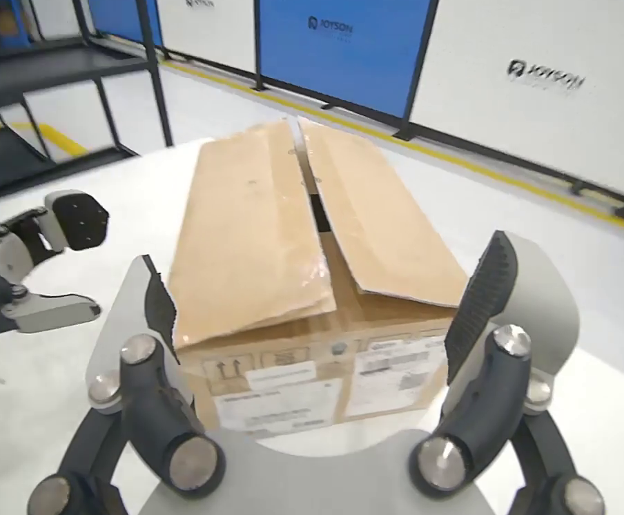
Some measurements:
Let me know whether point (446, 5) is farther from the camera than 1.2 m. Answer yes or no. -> Yes.
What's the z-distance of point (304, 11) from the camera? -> 2.19 m.
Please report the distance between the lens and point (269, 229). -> 0.28 m.
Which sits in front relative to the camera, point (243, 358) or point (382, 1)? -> Point (243, 358).
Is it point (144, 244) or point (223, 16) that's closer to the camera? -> Point (144, 244).
